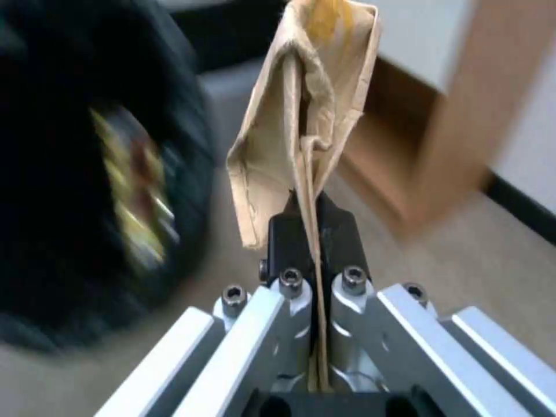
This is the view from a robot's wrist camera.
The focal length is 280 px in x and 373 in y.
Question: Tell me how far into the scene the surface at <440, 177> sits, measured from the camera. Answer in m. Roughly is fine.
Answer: Approximately 0.59 m.

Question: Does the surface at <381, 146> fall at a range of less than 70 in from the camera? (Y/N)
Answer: Y

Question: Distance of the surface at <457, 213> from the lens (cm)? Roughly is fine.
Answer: The surface at <457, 213> sits about 71 cm away.

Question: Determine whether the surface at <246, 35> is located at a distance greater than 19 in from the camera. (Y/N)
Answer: Y

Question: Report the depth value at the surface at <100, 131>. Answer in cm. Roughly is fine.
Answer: 36 cm from the camera.

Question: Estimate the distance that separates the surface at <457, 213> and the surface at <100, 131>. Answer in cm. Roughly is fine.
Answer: Straight line: 77 cm.

